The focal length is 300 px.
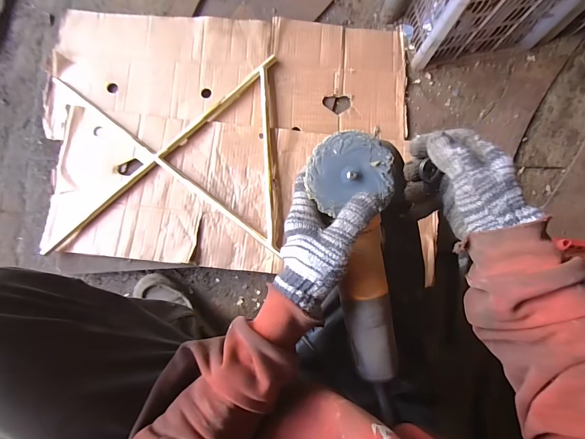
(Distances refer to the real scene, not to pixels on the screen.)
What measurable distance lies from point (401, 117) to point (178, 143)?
524mm

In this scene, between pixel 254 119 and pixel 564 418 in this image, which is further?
pixel 254 119

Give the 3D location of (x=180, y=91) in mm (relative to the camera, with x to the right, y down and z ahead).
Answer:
(-262, -298, 712)

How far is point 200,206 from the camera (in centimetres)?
66.2

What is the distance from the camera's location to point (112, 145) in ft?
2.191

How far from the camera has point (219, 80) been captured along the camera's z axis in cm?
71.4

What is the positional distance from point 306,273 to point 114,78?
69.3 centimetres

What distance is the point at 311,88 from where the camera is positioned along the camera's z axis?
0.730 meters

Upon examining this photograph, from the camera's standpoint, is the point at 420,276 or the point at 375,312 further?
the point at 420,276

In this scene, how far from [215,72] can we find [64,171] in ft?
1.310

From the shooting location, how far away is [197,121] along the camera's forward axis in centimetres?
69.5

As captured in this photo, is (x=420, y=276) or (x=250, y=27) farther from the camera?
(x=250, y=27)

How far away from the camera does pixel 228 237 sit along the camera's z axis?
2.140 ft

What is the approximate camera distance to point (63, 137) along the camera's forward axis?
0.662m

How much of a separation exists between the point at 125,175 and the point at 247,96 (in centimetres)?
32.6

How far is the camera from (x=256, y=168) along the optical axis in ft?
2.252

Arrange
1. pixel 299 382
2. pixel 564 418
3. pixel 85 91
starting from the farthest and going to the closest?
pixel 85 91
pixel 299 382
pixel 564 418

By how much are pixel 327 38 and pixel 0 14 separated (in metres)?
0.796

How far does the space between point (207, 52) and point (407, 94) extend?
1.602ft

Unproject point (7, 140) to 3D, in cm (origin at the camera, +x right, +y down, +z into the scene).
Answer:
(-63.4, -17.5, 66.4)

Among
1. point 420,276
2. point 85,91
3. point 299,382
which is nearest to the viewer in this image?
point 299,382

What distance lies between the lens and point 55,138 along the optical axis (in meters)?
0.664

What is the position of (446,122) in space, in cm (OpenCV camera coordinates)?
(36.9, -23.1, 74.2)
